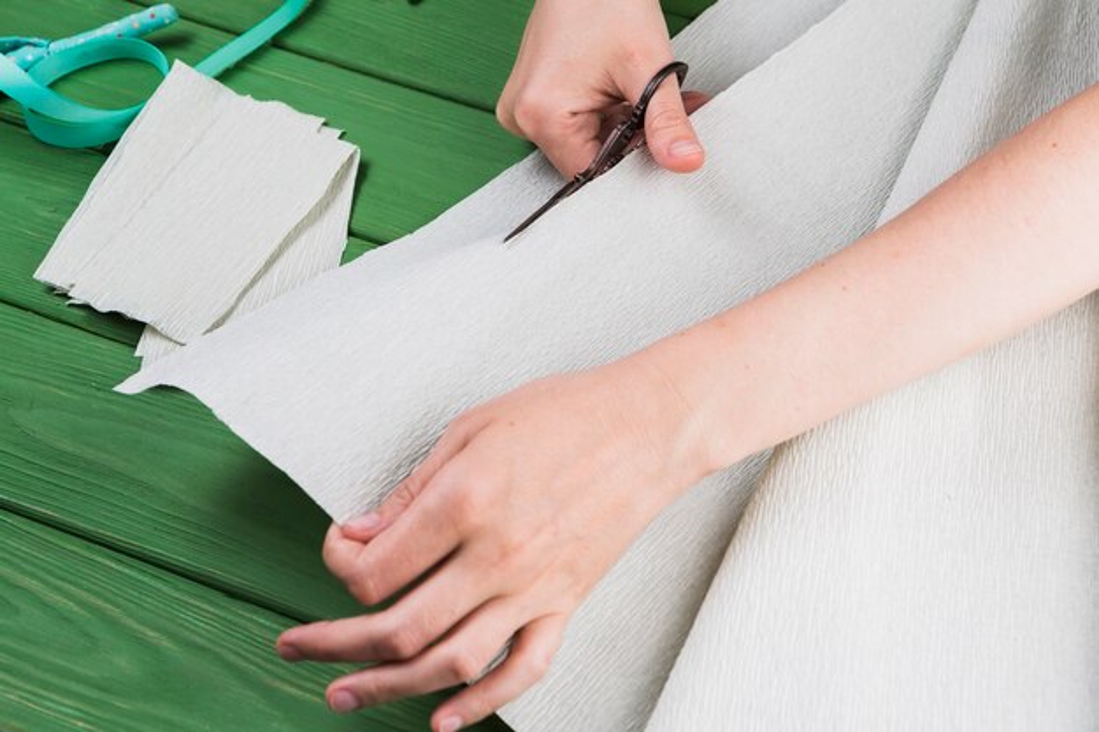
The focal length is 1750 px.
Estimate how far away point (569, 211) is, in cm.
67.1
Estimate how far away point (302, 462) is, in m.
0.609
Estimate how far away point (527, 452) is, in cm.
57.0
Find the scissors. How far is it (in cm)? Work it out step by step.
Location: (610, 146)
Opposite edges: (506, 241), (685, 64)
Apparent size = √((685 − 506)² + (241 − 64)²) = 252 px
Actual size ≈ 10.0 cm
Depth = focal length × actual size / apparent size = 1750 × 10.0 / 252 = 69.4 cm
